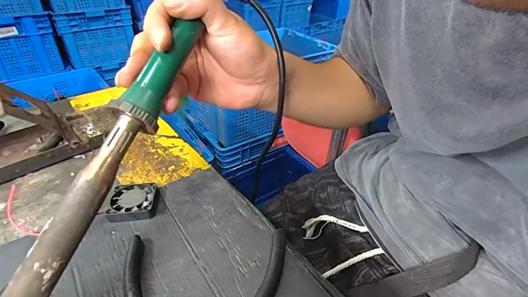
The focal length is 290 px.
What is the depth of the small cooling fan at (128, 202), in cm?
27.4
